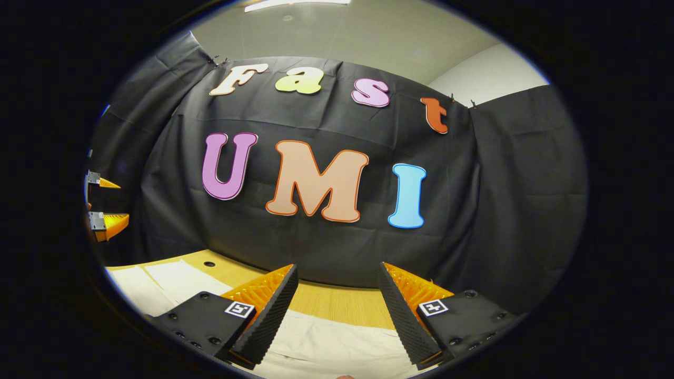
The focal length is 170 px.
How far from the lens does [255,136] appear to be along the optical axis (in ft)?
1.914

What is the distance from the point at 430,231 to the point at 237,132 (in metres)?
0.977

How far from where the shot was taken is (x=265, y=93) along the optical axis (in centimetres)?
63.0

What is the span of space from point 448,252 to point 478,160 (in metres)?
0.693

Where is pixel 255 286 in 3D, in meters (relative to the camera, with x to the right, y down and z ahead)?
(-0.062, 0.078, 0.097)

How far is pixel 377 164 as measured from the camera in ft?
2.149

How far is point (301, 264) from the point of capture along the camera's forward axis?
0.590 metres

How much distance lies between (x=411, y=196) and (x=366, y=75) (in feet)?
2.726

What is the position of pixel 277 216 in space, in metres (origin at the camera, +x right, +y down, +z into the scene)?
(-0.220, 0.094, 0.578)

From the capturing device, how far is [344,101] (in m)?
0.682

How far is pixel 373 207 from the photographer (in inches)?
24.77

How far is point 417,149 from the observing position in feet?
2.346

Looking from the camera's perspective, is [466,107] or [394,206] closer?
[394,206]

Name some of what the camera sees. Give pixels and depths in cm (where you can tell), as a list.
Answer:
- black cloth wall [326,252]: 59.5 cm
- trousers [326,342]

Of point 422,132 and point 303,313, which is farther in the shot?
point 422,132

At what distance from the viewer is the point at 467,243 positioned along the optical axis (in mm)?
701

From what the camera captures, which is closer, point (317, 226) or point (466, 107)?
point (317, 226)

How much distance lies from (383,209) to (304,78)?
851 millimetres
